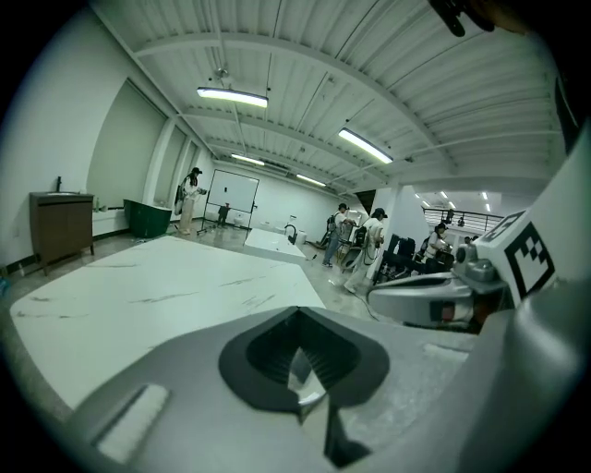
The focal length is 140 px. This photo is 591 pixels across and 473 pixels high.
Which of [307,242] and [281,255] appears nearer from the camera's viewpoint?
[281,255]

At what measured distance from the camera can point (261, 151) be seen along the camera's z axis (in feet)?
13.15

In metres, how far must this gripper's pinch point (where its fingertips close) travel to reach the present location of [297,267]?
0.59

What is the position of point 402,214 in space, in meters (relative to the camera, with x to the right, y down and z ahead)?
(3.054, -0.645, 3.460)

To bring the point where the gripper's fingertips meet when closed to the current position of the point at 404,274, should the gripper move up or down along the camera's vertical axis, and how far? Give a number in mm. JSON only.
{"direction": "down", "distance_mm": 734}

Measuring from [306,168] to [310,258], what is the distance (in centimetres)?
292.9

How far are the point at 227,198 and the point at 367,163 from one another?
3723mm

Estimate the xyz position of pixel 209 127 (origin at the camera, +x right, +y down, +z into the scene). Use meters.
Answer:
(-2.448, -3.046, 2.903)

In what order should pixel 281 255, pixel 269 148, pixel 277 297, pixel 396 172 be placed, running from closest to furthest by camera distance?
pixel 277 297
pixel 281 255
pixel 396 172
pixel 269 148

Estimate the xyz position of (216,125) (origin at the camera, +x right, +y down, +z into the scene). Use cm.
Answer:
(-211.1, -294.1, 276.5)

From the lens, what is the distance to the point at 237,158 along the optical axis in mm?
4326

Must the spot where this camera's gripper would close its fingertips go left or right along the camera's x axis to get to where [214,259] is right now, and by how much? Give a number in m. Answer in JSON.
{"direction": "left", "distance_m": 0.339}

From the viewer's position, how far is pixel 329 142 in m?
2.80

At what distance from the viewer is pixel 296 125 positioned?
8.039ft

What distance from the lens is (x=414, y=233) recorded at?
3.77 m

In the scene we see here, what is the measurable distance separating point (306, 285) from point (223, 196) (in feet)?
11.53

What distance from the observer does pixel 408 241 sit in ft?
11.16

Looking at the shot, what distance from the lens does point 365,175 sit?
3.79m

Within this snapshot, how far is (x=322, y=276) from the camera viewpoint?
109.25 inches

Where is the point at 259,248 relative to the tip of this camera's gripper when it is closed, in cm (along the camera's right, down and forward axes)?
(-41.9, 8.1, 140.1)

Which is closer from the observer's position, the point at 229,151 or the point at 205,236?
the point at 205,236

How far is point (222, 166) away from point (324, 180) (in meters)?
3.73

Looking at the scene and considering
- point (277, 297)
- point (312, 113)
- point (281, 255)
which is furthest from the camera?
point (312, 113)

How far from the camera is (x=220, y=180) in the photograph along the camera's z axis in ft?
10.24

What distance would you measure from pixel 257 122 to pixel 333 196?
3344 mm

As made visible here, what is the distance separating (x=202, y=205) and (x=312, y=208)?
3.94m

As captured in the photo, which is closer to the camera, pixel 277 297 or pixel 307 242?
pixel 277 297
